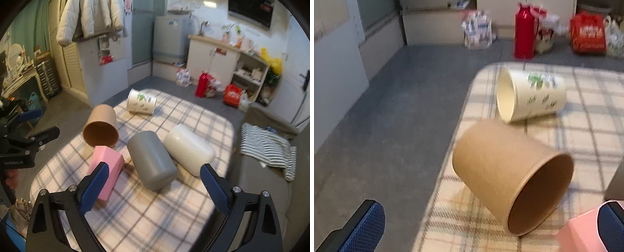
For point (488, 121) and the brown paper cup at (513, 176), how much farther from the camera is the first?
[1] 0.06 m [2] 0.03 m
[1]
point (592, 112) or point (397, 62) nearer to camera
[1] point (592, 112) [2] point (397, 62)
[1]
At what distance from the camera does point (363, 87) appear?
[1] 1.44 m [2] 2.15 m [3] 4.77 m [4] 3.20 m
[1]
